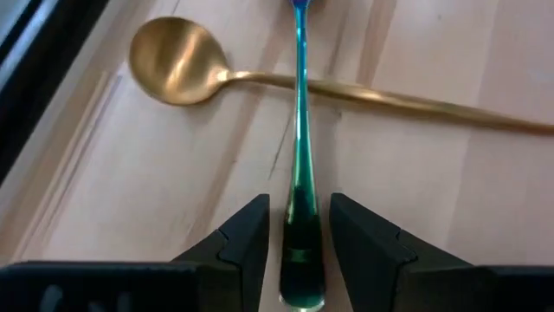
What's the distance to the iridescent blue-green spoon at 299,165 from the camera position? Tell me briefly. Depth: 0.107 m.
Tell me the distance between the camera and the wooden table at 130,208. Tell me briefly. 0.116 m from the camera.
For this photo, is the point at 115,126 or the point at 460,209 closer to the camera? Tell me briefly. The point at 460,209 is closer.
